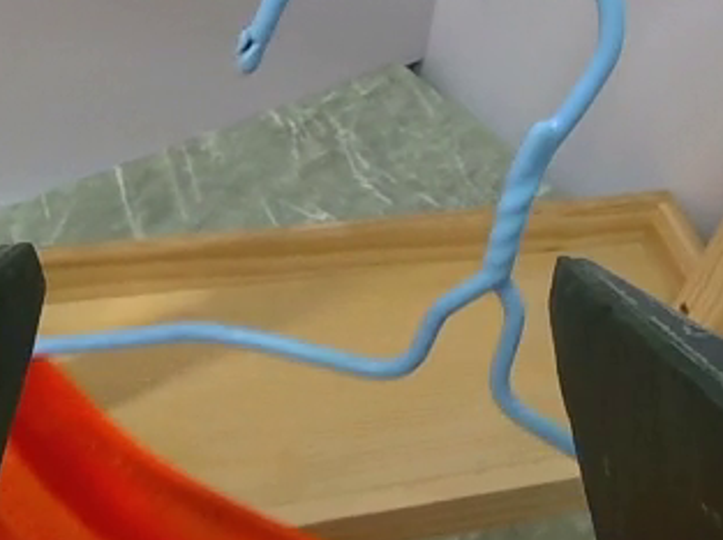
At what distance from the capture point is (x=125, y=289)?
26.73 inches

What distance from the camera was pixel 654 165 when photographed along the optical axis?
77.1 centimetres

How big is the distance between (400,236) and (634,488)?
0.606 metres

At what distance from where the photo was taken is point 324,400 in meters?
0.651

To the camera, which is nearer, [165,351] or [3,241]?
[165,351]

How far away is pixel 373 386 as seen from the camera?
26.13 inches

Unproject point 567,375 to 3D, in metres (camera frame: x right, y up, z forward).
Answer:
(0.032, -0.016, 0.145)

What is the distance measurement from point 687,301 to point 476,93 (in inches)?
12.43

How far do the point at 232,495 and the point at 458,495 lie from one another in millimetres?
145

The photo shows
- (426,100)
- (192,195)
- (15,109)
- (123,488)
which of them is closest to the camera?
(123,488)

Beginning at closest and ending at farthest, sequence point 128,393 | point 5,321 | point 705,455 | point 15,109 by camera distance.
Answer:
point 705,455, point 5,321, point 128,393, point 15,109

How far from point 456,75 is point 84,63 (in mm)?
392

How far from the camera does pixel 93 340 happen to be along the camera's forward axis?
2.141 feet

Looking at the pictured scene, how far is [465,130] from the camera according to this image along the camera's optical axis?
87.5cm

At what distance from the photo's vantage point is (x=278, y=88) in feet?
2.822

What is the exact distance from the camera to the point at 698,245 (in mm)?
740

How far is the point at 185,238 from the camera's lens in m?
0.672

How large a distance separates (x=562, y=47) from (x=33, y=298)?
71.9 cm

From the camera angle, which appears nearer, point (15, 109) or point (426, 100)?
point (15, 109)

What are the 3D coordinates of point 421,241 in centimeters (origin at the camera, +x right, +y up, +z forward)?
(4.7, 2.4, 72.7)

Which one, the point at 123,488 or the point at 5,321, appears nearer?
the point at 5,321

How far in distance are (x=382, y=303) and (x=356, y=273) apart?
0.034 meters

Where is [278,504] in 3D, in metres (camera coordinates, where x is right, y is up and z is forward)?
(-0.053, -0.148, 0.595)
